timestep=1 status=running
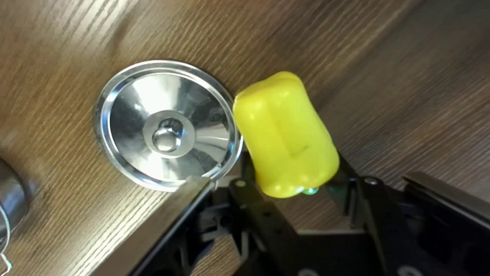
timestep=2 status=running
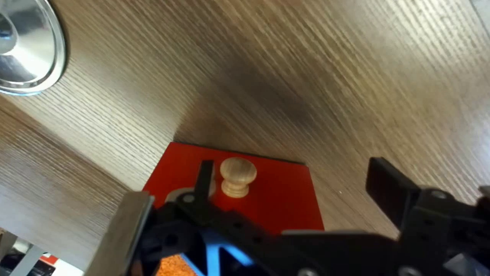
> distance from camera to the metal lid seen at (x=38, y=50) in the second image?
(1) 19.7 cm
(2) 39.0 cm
1
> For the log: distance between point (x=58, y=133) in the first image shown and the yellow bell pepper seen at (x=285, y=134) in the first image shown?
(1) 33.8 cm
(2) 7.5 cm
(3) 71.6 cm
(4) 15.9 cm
4
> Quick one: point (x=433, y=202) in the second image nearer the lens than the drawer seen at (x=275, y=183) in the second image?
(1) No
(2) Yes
2
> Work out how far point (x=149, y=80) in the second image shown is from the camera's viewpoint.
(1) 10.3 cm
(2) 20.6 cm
2
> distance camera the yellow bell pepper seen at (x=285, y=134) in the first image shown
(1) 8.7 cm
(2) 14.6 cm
2
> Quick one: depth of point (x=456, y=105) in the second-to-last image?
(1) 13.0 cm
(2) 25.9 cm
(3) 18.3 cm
3
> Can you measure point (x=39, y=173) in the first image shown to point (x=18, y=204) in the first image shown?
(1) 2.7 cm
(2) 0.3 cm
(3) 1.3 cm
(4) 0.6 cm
1
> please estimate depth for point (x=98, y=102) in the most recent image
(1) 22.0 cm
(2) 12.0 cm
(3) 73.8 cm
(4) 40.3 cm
1
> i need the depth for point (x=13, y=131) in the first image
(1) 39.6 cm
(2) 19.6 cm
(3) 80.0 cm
2
